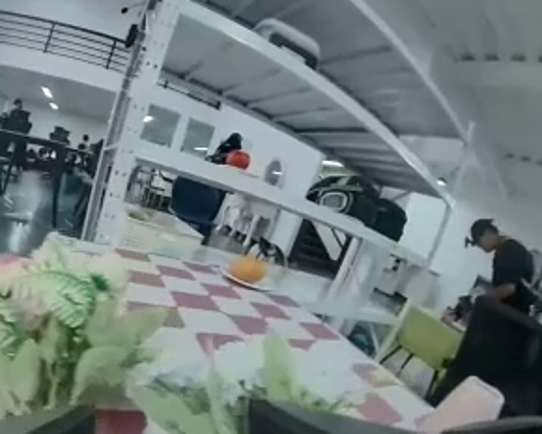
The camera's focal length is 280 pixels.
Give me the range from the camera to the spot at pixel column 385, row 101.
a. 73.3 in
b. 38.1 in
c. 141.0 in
a. 73.3 in
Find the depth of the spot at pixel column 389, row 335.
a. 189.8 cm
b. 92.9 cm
a. 189.8 cm
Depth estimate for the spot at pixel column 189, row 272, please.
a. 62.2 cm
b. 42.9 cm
a. 62.2 cm
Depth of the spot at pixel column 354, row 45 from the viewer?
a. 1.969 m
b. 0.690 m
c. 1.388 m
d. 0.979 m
c. 1.388 m
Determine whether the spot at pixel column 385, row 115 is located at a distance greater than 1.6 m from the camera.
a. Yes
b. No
a. Yes
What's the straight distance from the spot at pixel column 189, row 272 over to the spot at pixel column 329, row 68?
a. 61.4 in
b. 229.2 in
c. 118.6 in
a. 61.4 in
